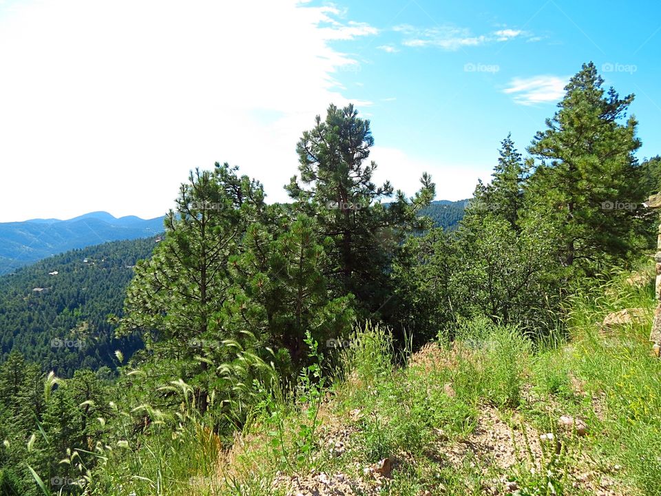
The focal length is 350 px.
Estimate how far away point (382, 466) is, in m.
2.832
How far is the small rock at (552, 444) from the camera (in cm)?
283.8
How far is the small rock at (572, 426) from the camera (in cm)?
312.3
